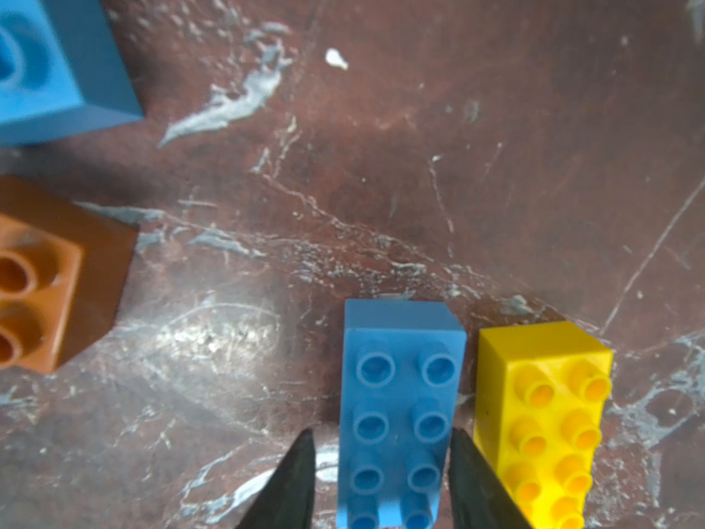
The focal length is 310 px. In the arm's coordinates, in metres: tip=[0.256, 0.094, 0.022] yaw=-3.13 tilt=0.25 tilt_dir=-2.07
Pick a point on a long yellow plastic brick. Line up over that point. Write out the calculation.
Long yellow plastic brick: pixel (543, 417)
Where the gripper would land: (383, 444)
Offset right in the image ≈ 0.046 m
Offset up in the image ≈ 0.011 m
Image right, in the arm's axes = (cos(yaw), sin(yaw)) = (cos(-3.13), sin(-3.13)) = (-1.000, -0.012)
Image up, in the arm's axes = (-sin(yaw), cos(yaw)) = (0.012, -1.000)
Move = offset right × image right + offset up × image up = 0.046 × (-1.000, -0.012) + 0.011 × (0.012, -1.000) = (-0.046, -0.012) m
New position = tip + move = (0.256, 0.094) + (-0.046, -0.012) = (0.210, 0.082) m
Distance to move = √((-0.046)² + (-0.012)²) = 0.048 m
Lined up already (within 0.02 m)? 0.048 ≥ 0.02, so no
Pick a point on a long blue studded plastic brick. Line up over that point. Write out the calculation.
Long blue studded plastic brick: pixel (400, 379)
Where the gripper would land: (383, 444)
Offset right in the image ≈ 0.004 m
Offset up in the image ≈ 0.026 m
Image right, in the arm's axes = (cos(yaw), sin(yaw)) = (cos(-3.13), sin(-3.13)) = (-1.000, -0.012)
Image up, in the arm's axes = (-sin(yaw), cos(yaw)) = (0.012, -1.000)
Move = offset right × image right + offset up × image up = 0.004 × (-1.000, -0.012) + 0.026 × (0.012, -1.000) = (-0.004, -0.026) m
New position = tip + move = (0.256, 0.094) + (-0.004, -0.026) = (0.252, 0.068) m
Distance to move = √((-0.004)² + (-0.026)²) = 0.026 m
Lined up already (within 0.02 m)? 0.026 ≥ 0.02, so no
